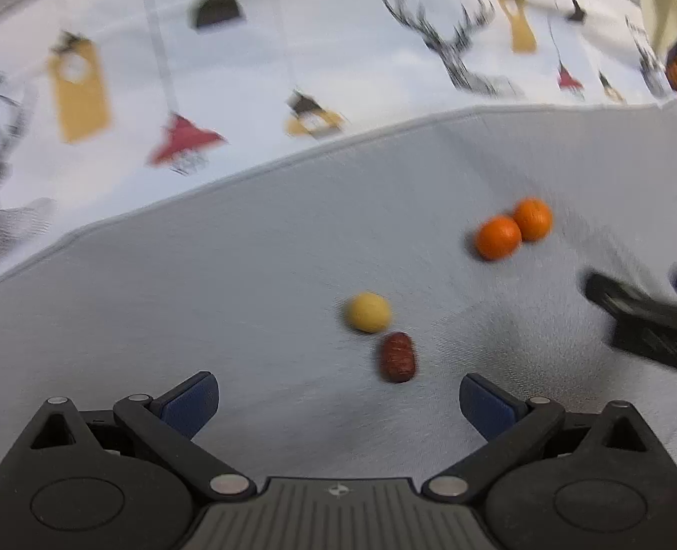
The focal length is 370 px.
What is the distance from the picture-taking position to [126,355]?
8.85 inches

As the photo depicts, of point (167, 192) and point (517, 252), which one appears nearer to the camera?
point (517, 252)

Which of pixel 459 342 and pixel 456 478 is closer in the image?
pixel 456 478

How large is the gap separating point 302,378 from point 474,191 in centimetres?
22.7

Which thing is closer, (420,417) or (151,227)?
(420,417)

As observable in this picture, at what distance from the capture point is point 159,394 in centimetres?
21.2

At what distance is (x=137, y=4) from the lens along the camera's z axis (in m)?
0.269

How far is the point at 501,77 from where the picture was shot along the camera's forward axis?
0.452 m

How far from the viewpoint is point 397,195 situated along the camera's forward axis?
31.4cm

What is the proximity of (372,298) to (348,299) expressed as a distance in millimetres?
24

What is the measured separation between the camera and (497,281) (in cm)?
26.9

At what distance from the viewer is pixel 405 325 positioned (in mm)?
247

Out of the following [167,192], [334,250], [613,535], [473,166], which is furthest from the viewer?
[473,166]

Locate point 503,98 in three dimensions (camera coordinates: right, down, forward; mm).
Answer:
(221, -239, 425)

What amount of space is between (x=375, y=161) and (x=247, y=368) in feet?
0.724

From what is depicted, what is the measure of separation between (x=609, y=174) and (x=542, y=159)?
10.4 centimetres

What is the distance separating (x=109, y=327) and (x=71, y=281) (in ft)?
0.226

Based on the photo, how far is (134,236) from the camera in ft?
0.931

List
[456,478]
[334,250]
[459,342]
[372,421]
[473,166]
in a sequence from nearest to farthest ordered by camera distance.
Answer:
1. [456,478]
2. [372,421]
3. [459,342]
4. [334,250]
5. [473,166]

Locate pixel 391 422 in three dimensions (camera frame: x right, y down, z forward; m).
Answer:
(0.031, 0.088, 0.209)

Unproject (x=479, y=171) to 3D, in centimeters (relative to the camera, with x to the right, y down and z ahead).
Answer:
(13.7, -10.2, 33.7)

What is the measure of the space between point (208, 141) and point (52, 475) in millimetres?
352

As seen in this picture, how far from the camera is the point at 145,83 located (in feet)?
1.046
